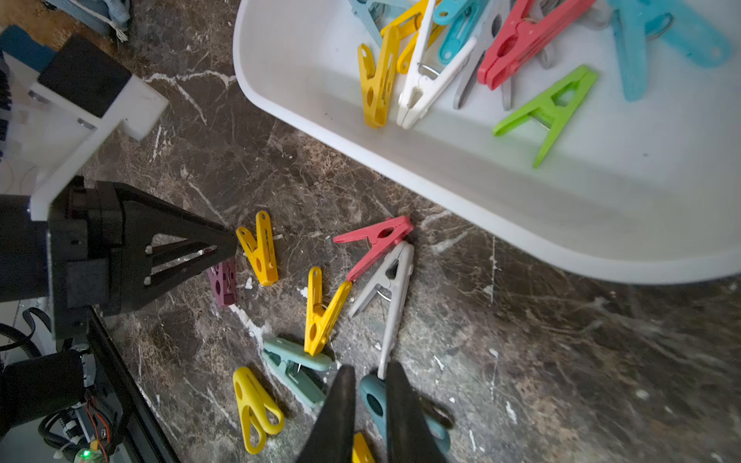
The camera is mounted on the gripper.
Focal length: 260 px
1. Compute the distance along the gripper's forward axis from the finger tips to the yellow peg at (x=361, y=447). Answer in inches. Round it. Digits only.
1
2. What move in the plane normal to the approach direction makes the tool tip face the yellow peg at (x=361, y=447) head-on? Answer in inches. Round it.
left: 0, down: 4
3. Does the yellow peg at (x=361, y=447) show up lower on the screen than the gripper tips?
yes
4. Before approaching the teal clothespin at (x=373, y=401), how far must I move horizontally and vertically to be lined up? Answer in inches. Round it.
right: 0, down: 3
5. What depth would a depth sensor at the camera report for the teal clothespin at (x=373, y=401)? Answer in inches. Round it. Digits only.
6
